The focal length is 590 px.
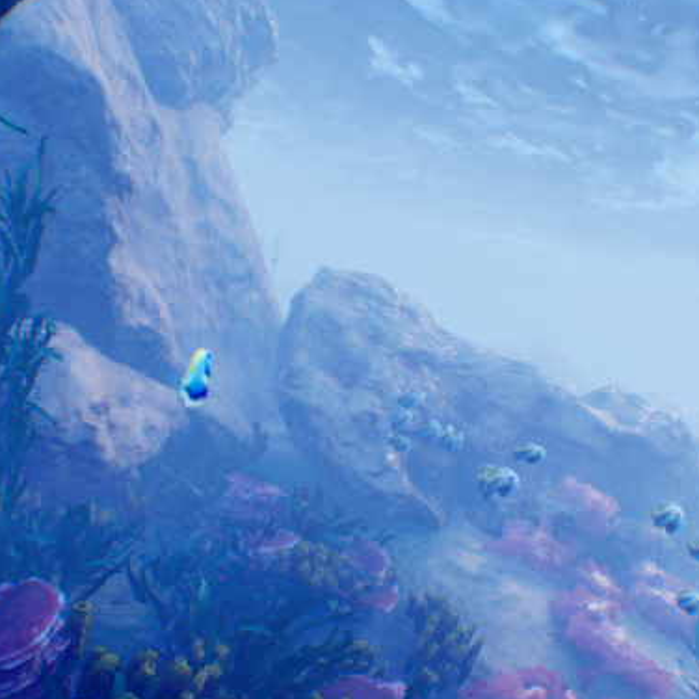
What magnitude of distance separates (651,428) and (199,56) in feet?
46.1

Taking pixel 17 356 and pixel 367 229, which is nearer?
pixel 17 356

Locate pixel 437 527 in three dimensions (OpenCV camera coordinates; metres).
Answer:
(1.81, 3.58, 11.63)

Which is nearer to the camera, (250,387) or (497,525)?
(497,525)

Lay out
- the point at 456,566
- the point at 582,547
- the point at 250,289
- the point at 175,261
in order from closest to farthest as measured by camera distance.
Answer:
the point at 456,566 → the point at 582,547 → the point at 175,261 → the point at 250,289

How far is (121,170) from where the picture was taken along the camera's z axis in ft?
33.2

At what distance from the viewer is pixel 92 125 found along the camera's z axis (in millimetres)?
9893

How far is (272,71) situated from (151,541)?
21.4 metres

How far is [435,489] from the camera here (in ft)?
42.6

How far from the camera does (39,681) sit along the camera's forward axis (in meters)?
5.35

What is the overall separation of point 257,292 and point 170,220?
129 inches

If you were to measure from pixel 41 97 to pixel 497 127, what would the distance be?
18.4 meters

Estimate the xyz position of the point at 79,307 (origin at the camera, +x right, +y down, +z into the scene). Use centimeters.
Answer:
(-445, -66, 1077)

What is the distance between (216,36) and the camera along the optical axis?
47.7ft

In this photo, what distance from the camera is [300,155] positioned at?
41868mm

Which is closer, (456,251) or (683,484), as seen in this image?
(683,484)

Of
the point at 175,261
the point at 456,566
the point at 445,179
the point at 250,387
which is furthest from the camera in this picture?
the point at 445,179

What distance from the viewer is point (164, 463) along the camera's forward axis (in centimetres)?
1138

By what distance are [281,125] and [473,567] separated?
29.8 meters

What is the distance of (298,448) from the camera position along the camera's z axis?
13130 millimetres

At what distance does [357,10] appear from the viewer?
57.7 feet

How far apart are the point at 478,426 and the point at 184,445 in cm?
642

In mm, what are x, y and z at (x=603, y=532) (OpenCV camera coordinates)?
(5553, 4014, 12168)
